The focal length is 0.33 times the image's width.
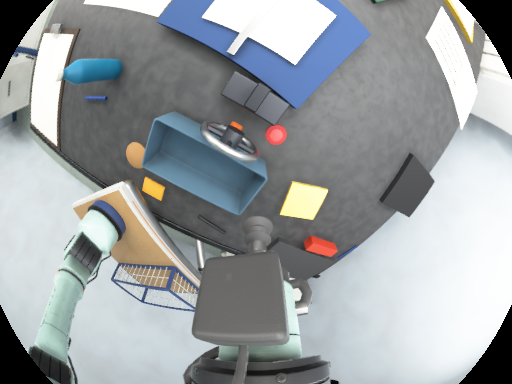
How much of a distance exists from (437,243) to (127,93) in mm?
1860

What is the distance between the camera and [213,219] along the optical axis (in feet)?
2.098

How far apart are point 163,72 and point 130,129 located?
0.220 metres

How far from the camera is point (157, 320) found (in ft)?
3.609

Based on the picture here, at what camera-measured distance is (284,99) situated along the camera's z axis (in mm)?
375

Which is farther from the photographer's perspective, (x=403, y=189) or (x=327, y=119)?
(x=403, y=189)

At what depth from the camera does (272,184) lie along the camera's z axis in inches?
21.79

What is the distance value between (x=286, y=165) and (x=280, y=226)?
0.877ft

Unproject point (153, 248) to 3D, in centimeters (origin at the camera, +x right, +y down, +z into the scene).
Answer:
(-39.5, 21.8, 54.1)

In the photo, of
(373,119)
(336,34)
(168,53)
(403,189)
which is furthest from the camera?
(403,189)

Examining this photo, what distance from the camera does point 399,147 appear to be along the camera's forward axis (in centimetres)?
46.2

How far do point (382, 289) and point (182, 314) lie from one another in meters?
1.872

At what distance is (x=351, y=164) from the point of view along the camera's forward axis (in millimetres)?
510

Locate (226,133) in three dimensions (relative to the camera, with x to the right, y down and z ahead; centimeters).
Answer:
(-5.7, -11.2, 30.7)

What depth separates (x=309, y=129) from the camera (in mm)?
449

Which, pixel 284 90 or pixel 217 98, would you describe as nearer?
pixel 284 90

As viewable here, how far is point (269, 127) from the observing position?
17.41 inches

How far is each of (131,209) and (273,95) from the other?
20.86 inches

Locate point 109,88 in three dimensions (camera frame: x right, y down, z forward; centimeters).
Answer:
(-48.8, -34.5, 33.1)

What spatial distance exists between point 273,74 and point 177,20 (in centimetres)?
29.6

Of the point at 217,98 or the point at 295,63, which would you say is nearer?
the point at 295,63

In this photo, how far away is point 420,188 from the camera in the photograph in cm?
53.5

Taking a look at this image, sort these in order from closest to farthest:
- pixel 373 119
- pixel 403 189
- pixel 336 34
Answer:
pixel 336 34
pixel 373 119
pixel 403 189
